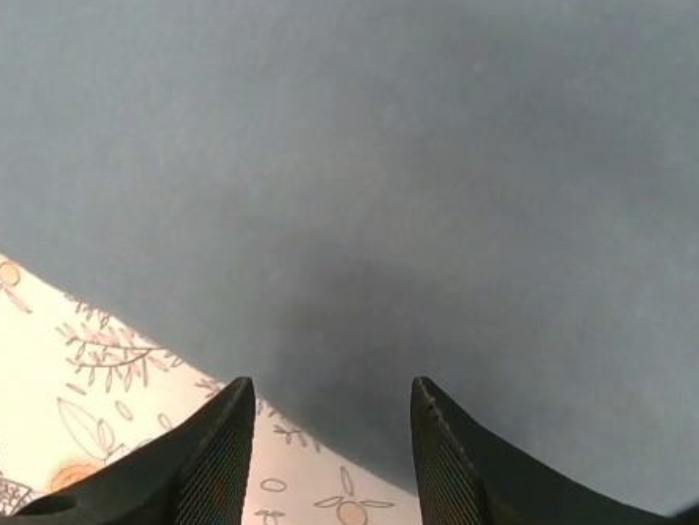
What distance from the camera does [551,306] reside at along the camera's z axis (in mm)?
145

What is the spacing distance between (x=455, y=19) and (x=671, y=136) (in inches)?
2.01

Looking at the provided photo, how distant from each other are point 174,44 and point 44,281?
8.6cm

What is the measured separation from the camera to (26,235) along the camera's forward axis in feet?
0.62

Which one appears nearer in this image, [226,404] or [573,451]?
[226,404]

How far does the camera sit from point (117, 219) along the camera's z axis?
0.582 feet

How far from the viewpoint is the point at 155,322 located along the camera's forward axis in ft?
0.60

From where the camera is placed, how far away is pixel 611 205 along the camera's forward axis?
136 mm

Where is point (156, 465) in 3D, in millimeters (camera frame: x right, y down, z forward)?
(-28, 30, 88)

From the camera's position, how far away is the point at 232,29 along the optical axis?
0.15 meters

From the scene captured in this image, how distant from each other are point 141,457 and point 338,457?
91 millimetres

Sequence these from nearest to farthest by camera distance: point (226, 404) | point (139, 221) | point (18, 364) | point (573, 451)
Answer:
point (226, 404) → point (573, 451) → point (139, 221) → point (18, 364)

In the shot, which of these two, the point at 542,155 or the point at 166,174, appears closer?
the point at 542,155

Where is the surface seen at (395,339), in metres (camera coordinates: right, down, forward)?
(0.012, 0.020, 0.160)

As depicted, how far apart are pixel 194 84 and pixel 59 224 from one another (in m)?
0.06

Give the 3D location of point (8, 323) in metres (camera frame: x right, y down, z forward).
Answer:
(-0.113, 0.020, 0.201)

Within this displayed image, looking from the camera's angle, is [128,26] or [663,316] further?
[128,26]

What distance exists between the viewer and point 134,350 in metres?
0.19

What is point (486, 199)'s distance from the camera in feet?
0.47

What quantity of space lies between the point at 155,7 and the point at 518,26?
0.290 ft

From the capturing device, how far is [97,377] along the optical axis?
0.641 ft

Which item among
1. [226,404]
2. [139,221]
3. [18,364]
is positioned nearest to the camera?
[226,404]

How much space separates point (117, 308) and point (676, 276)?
0.493ft
